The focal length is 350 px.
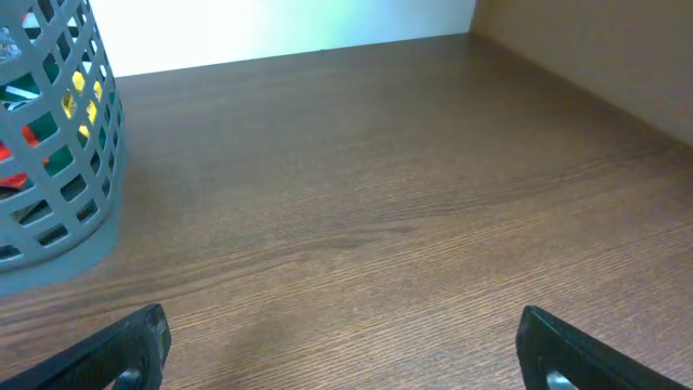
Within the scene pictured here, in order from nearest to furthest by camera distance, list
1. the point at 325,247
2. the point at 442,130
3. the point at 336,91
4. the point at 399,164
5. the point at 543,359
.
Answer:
the point at 543,359 < the point at 325,247 < the point at 399,164 < the point at 442,130 < the point at 336,91

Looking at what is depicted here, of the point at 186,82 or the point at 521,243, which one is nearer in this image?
the point at 521,243

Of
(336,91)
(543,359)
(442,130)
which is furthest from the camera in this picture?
(336,91)

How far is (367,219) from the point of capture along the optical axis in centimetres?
31.9

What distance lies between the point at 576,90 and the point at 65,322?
2.136ft

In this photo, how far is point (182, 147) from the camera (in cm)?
39.6

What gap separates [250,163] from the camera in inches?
14.87

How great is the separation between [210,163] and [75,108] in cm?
14.9

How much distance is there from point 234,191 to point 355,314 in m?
0.173

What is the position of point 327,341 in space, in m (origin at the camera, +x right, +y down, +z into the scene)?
(-0.011, 0.099, 0.235)

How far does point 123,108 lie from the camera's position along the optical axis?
45.7 centimetres

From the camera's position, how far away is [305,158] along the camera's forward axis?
384 millimetres

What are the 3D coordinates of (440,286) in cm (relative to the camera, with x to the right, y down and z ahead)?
(7.4, 7.1, 26.8)

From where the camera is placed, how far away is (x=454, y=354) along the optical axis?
9.08 inches

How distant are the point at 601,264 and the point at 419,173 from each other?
0.572 feet

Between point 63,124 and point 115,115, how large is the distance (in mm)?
134

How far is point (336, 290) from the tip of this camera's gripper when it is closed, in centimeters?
17.4

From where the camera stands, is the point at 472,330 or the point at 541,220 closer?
the point at 472,330

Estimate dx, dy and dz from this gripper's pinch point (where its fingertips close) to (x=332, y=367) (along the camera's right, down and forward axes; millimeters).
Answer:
(-6, 76, 128)

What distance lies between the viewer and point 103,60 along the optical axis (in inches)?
12.89

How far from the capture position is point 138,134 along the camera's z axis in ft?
1.362

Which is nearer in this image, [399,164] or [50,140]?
[50,140]

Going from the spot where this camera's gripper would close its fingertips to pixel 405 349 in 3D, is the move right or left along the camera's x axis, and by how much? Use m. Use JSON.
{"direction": "right", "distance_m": 0.041}

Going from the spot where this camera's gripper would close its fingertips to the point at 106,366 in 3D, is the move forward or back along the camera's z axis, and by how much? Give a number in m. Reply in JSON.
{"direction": "back", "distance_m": 0.024}

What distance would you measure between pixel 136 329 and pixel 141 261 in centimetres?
23.2

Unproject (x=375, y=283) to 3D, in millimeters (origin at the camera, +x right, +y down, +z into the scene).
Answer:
(24, 69, 270)

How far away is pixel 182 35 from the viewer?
1.709ft
